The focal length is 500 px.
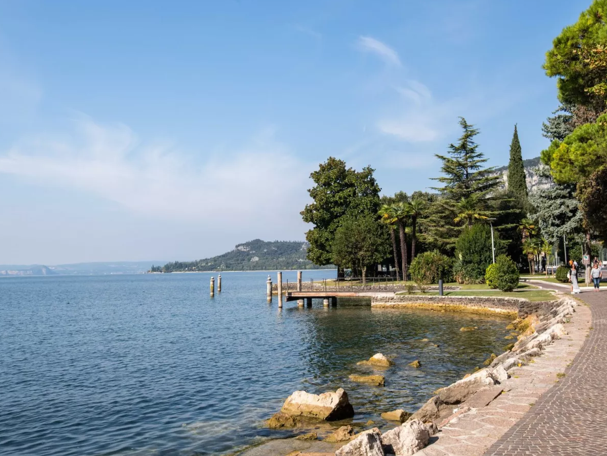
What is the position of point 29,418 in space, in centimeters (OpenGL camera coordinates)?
(-884, -614, -1577)

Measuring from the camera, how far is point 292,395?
50.1ft

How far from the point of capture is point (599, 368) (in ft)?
39.9

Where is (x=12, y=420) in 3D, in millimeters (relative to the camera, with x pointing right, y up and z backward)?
(-9329, -6147, -15577)

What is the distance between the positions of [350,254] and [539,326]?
37.7 metres

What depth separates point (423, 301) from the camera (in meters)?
43.6

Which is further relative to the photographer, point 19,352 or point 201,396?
point 19,352

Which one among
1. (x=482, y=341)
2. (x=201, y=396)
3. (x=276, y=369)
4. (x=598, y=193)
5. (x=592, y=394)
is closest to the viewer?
(x=592, y=394)

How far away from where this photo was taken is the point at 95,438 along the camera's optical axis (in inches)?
538

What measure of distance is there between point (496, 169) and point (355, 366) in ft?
184

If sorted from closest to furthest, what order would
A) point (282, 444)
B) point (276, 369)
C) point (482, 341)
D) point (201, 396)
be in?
point (282, 444), point (201, 396), point (276, 369), point (482, 341)

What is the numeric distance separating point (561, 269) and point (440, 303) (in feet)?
44.8

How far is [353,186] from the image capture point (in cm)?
7165

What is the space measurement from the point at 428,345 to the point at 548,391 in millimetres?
15902

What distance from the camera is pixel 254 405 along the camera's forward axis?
1664 centimetres

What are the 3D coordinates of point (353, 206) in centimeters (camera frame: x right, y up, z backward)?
(677, 292, -6907)

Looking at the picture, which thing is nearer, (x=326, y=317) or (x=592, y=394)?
(x=592, y=394)

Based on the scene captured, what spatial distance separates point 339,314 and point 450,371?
2483cm

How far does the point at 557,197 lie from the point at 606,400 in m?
44.8

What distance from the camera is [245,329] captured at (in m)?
37.1

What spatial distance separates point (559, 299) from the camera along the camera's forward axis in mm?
30116

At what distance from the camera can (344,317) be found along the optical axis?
4213cm
